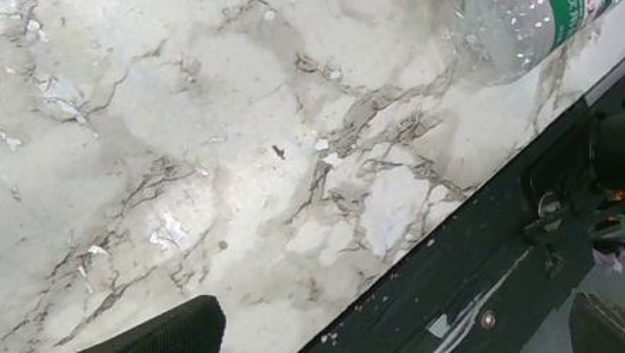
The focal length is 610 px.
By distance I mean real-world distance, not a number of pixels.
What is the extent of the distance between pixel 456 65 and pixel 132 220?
0.219m

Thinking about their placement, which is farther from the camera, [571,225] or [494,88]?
[571,225]

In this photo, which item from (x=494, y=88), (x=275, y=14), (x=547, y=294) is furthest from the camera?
(x=547, y=294)

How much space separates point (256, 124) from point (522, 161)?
213 millimetres

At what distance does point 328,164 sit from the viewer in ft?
1.076

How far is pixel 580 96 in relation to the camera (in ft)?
1.540

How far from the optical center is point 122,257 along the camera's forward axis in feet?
0.880

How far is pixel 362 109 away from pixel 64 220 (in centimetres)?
15.9

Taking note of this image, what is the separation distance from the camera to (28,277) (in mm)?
249

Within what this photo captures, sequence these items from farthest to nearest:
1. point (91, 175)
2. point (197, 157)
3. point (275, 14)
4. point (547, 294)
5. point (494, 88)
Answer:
point (547, 294), point (494, 88), point (275, 14), point (197, 157), point (91, 175)

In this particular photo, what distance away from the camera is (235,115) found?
298 mm

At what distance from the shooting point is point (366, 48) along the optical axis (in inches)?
13.51

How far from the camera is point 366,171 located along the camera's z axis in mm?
342

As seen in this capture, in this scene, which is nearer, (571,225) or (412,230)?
(412,230)

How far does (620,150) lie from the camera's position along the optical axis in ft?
1.427

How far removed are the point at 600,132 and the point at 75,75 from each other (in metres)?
0.369

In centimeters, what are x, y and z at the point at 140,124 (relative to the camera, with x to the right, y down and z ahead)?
(-7.0, -2.1, 27.4)

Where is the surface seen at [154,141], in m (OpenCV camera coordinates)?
(-0.065, -0.014, 0.277)

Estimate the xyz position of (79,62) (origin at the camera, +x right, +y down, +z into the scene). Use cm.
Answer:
(-8.8, -4.3, 26.2)

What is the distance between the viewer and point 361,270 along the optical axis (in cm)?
33.9

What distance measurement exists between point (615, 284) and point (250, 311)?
35.5cm

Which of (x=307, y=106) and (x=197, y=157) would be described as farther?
(x=307, y=106)
